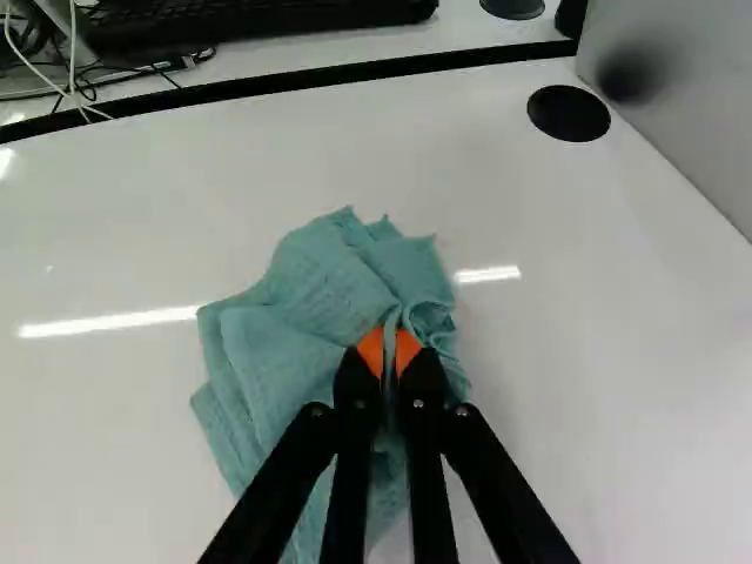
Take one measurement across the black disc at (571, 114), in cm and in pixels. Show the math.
Actual span: about 9.0 cm
Edges: (527, 103), (610, 124)
Span in the image = sqrt((610 - 527)^2 + (124 - 103)^2) = 86 px
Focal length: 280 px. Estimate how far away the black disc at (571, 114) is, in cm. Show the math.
Distance = focal length * actual span / span in the image = 280 * 9.0 / 86 = 29.3 cm
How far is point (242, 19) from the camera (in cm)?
33.8
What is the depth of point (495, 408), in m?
0.20
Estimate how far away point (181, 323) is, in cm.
23.0
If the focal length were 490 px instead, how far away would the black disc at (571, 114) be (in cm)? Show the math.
Distance = focal length * actual span / span in the image = 490 * 9.0 / 86 = 51.3 cm
